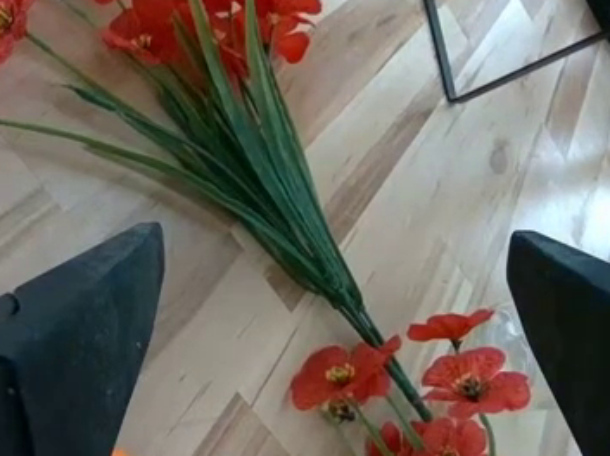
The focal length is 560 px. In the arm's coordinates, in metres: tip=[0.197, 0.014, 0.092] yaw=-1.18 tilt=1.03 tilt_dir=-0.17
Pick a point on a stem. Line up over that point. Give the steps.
Stem: pixel (370, 429)
Where the gripper would land: (109, 327)
Gap right in the picture: about 0.118 m
Gap up in the picture: about -0.028 m
Picture right, in the arm's axes = (cos(yaw), sin(yaw)) = (cos(-1.18), sin(-1.18)) = (0.381, -0.925)
Picture up, in the arm's axes = (-sin(yaw), cos(yaw)) = (0.925, 0.381)
Move = gap right * picture right + gap up * picture up = 0.118 * (0.381, -0.925) + (-0.028) * (0.925, 0.381) = (0.019, -0.120) m
Target = tip + move = (0.197, 0.014) + (0.019, -0.120) = (0.216, -0.106) m
Length of the move = sqrt(0.019^2 + (-0.120)^2) = 0.121 m
Already lined up (within 0.02 m)? 0.121 >= 0.02, so no
